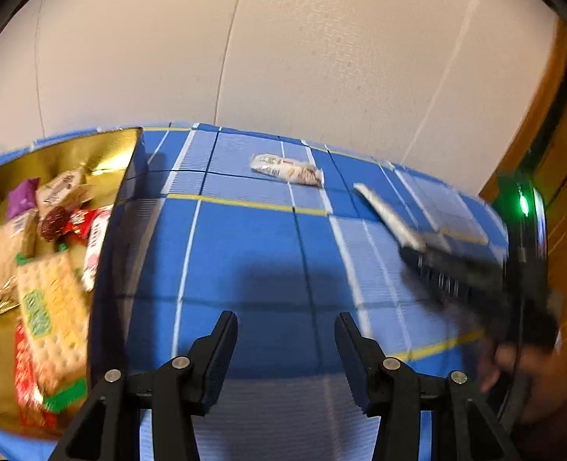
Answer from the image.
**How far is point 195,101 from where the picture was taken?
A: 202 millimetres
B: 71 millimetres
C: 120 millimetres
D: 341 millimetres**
D: 341 millimetres

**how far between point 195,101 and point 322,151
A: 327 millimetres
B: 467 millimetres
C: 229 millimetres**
C: 229 millimetres

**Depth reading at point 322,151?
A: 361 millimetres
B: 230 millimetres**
A: 361 millimetres

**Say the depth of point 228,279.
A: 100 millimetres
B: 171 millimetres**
B: 171 millimetres

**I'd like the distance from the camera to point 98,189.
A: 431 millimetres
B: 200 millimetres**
B: 200 millimetres

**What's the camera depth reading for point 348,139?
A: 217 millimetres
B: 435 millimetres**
B: 435 millimetres

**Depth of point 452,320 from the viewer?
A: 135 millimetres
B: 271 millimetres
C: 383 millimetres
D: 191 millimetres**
D: 191 millimetres

